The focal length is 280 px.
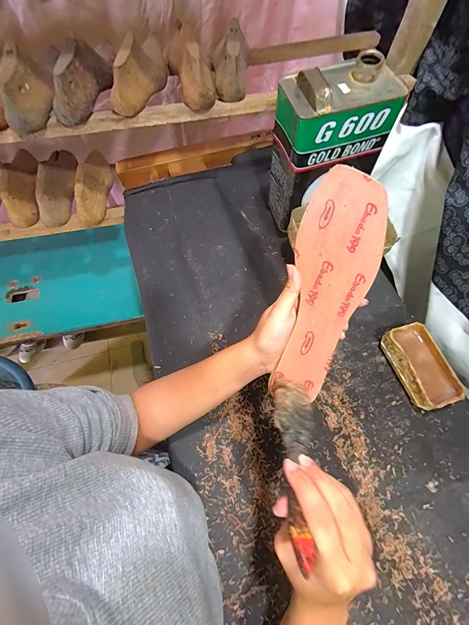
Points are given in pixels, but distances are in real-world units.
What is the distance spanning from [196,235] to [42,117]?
1.022ft

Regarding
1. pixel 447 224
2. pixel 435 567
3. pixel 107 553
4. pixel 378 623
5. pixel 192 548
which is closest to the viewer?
pixel 107 553

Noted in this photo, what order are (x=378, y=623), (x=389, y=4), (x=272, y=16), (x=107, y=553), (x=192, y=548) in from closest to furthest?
1. (x=107, y=553)
2. (x=192, y=548)
3. (x=378, y=623)
4. (x=389, y=4)
5. (x=272, y=16)

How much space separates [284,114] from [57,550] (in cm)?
57.4

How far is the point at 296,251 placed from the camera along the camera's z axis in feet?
0.93

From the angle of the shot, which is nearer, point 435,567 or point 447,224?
point 435,567

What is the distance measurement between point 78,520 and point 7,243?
3.339 ft

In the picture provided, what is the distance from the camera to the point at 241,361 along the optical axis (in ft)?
1.03

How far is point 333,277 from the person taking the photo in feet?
0.94

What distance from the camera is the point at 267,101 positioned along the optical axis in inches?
20.00

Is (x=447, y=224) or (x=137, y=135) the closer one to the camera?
(x=447, y=224)

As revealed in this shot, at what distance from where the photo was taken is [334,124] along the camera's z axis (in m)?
0.40

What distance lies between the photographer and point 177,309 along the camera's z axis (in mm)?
516

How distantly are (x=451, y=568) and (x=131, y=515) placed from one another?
441 millimetres

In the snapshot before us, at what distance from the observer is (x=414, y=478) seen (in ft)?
1.36

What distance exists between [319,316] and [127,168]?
619mm

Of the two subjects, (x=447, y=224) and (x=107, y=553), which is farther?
(x=447, y=224)

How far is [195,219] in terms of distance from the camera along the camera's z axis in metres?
0.61

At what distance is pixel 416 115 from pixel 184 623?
32.86 inches

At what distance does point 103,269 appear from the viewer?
881 millimetres

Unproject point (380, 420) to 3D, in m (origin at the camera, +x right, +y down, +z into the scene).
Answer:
(0.234, 0.173, 0.451)

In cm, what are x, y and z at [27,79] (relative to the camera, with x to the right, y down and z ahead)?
(-32.7, -36.8, 44.4)

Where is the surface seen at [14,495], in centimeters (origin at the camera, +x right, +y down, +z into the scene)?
(-13.7, 11.4, 17.5)
